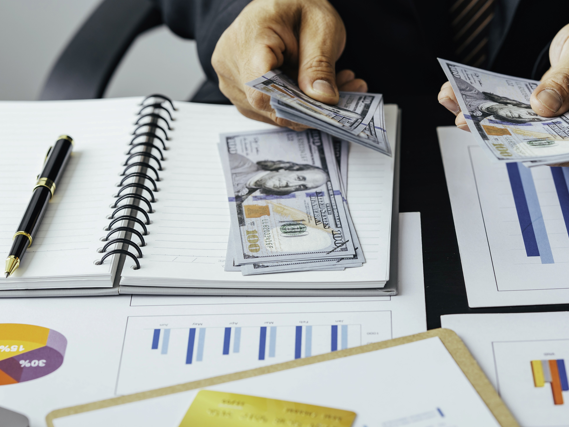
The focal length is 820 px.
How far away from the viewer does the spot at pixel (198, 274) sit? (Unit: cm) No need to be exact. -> 48 cm
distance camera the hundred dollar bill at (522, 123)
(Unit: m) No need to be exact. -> 0.52 m
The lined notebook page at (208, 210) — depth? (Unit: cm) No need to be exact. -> 53 cm
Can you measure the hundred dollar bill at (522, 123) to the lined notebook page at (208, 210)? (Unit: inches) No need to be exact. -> 8 in
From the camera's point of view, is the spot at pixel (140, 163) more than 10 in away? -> yes
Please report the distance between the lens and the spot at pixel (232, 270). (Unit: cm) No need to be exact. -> 49 cm
